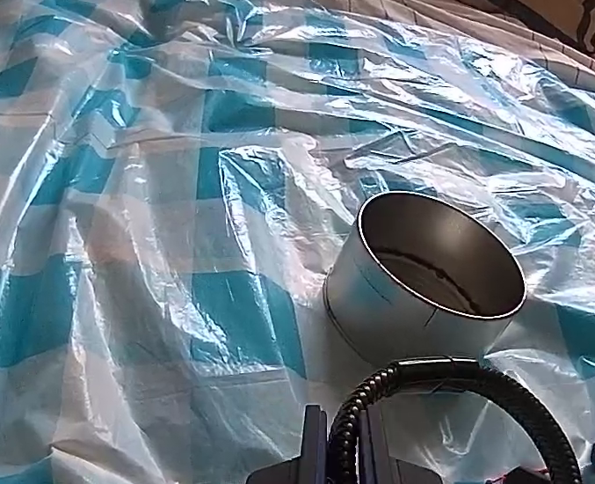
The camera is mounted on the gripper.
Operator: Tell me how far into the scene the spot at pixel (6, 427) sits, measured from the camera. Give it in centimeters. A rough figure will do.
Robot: 19
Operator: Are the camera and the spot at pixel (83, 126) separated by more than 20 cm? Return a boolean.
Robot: True
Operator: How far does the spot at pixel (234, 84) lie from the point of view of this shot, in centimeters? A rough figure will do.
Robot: 46
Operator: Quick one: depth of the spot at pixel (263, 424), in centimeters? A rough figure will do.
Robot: 21
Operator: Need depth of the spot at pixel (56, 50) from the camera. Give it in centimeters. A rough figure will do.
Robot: 41
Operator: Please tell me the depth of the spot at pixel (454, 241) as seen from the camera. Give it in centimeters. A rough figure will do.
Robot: 31
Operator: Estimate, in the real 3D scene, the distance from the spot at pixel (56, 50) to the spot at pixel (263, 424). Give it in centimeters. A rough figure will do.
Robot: 37
